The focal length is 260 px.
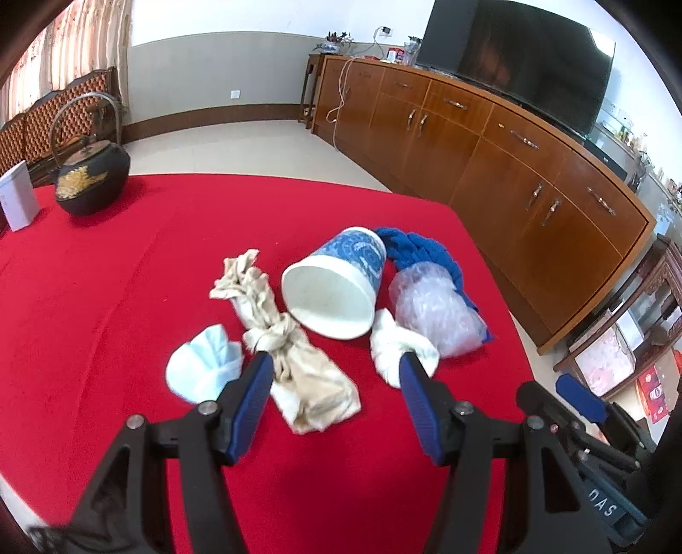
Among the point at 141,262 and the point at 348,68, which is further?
the point at 348,68

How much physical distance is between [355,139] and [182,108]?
1678 millimetres

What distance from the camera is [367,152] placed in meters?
1.509

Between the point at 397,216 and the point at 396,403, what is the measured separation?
0.270 m

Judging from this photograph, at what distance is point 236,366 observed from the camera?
15.4cm

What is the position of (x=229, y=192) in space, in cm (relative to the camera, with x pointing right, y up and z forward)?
(-14.9, 14.2, 33.6)

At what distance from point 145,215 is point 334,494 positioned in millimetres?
375

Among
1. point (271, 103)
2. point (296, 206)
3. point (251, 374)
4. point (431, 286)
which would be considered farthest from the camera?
point (271, 103)

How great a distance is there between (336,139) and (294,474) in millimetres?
2052

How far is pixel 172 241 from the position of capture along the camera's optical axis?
0.253 m

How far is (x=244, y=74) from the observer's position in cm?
168.9

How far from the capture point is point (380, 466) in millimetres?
147

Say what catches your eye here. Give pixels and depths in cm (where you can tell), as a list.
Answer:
- paper cup [337, 290]: 18.4 cm
- clear plastic bag [434, 310]
- knotted beige rag [281, 336]: 17.2 cm
- dark kettle [92, 179]
- small white box [17, 196]
- pale blue face mask [204, 366]: 14.3 cm

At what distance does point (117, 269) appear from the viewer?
0.212 meters

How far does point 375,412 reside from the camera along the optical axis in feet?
0.572

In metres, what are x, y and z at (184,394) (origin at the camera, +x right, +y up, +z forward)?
(-0.096, -0.068, 0.140)

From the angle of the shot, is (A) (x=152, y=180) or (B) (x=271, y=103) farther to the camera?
(B) (x=271, y=103)

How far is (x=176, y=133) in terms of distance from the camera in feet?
5.764
